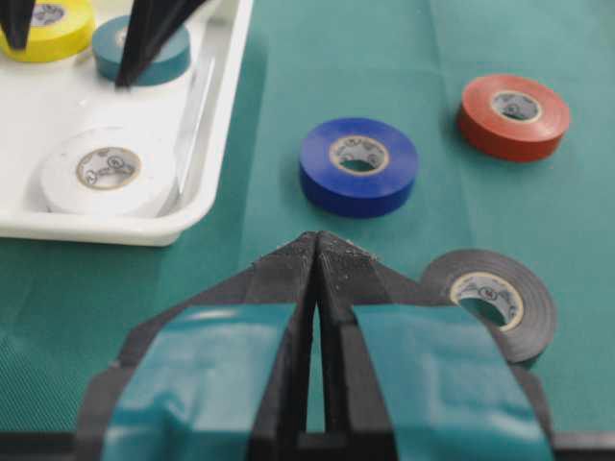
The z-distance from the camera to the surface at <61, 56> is 43 centimeters.
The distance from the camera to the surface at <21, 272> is 30 centimeters.
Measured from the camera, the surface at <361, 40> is 47 centimeters away.
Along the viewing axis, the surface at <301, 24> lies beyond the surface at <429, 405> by 42 centimeters.
